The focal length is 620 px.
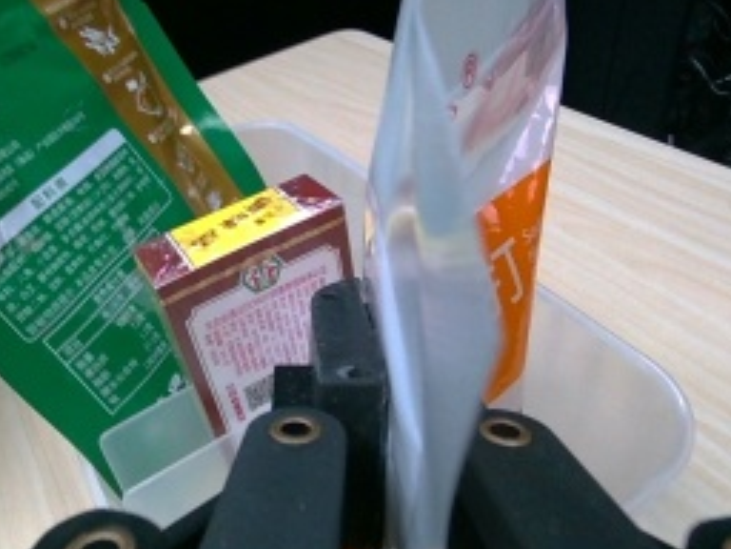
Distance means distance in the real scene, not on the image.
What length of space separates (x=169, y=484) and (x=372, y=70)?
45.5 cm

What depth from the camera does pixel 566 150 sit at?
1.406 ft

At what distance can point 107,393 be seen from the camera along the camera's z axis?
0.210m

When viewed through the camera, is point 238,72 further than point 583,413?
Yes

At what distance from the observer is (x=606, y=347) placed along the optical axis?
0.181 metres

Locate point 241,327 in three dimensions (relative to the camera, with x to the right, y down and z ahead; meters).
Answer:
(-0.036, 0.015, 0.175)

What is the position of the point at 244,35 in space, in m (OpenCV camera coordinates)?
(-0.185, -0.361, 0.928)

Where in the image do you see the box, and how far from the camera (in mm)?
(252,295), 172 mm

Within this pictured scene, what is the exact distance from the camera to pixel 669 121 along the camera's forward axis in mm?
1348

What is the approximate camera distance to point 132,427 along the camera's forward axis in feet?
0.651

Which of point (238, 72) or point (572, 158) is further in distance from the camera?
point (238, 72)

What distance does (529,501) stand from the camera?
62 mm

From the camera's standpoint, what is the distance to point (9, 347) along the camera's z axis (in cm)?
18.8

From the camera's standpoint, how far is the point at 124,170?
232 millimetres

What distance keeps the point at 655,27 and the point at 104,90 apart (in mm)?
1220

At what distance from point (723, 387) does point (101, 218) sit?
0.855 feet

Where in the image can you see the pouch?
[461, 155]

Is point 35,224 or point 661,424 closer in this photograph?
point 661,424

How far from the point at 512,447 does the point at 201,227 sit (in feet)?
0.403
